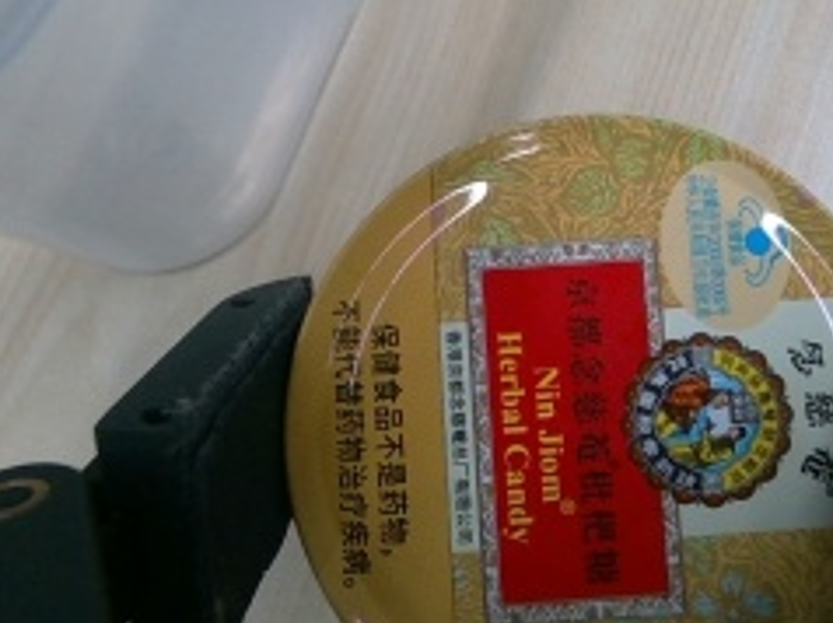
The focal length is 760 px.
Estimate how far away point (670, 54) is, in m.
0.173
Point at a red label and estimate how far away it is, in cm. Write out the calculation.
Location: (579, 519)
Opposite edges: (559, 266), (587, 597)
Size in pixels = √((587 - 559)² + (597 - 266)²) = 332 px
Actual size ≈ 3.4 cm
Distance from the camera = focal length × actual size / size in pixels = 760 × 3.4 / 332 = 7.8 cm
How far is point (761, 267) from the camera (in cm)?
8.0
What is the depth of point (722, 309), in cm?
8.0
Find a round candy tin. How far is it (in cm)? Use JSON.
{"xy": [607, 428], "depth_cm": 7.9}
